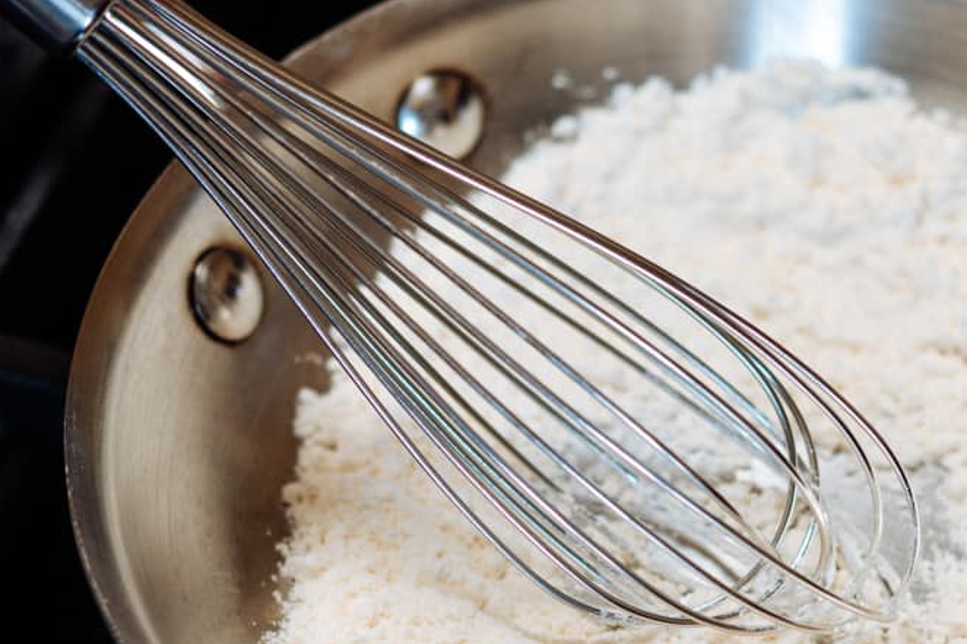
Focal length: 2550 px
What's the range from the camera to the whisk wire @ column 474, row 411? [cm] 39.4 centimetres
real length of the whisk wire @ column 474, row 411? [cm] 14.8 centimetres
